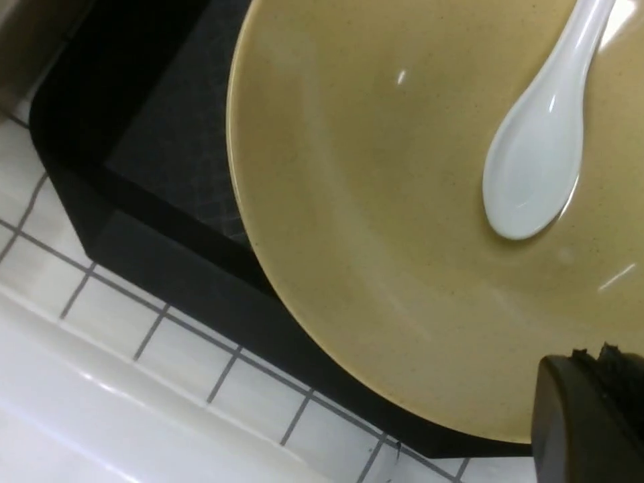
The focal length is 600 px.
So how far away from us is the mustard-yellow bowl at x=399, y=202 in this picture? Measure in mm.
266 mm
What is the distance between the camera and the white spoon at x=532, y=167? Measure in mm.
268 mm
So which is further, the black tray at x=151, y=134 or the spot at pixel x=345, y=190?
the black tray at x=151, y=134
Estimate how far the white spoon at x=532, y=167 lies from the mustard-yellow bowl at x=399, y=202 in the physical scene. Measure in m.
0.063 m
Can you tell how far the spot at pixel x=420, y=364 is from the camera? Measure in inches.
8.7 in
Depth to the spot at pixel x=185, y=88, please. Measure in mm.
303 mm
